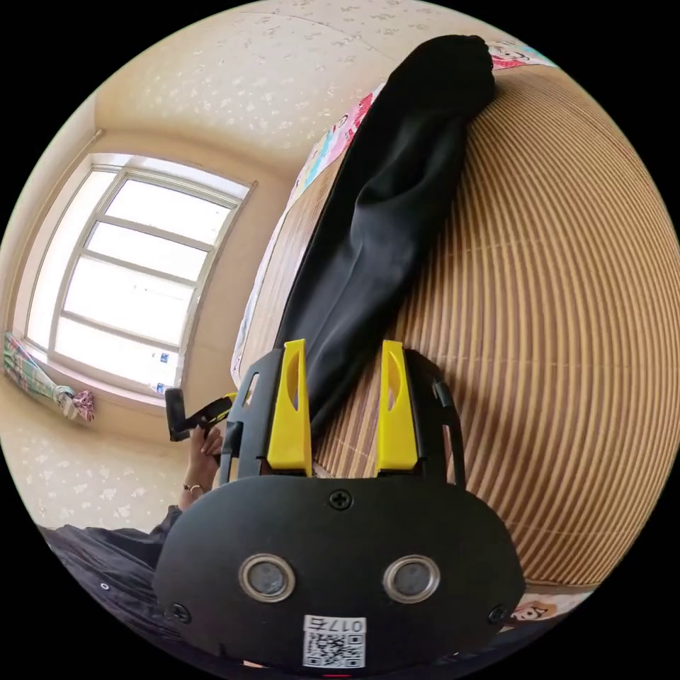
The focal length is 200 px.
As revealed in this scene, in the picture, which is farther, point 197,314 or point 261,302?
point 197,314

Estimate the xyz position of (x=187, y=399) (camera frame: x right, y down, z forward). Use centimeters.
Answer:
(-103.2, 35.2, 106.2)

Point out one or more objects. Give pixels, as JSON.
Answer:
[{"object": "window", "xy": [135, 269]}]

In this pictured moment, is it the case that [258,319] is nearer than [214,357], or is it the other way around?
[258,319]

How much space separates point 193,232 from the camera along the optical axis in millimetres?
1109

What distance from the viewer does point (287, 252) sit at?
22.02 inches

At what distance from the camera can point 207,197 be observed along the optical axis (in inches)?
43.95

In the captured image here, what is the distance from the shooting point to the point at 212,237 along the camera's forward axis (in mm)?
1209

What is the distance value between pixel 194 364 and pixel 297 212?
3.659ft

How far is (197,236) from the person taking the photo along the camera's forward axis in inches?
44.66

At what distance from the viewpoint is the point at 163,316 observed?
3.399ft

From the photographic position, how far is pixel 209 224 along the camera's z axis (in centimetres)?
117.9

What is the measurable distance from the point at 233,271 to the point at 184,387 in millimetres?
858

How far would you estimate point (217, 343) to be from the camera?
3.844 feet

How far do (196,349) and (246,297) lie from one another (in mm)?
495

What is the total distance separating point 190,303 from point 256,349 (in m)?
1.05

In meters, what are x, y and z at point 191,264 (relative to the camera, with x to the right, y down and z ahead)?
(-1.100, -0.608, 1.131)
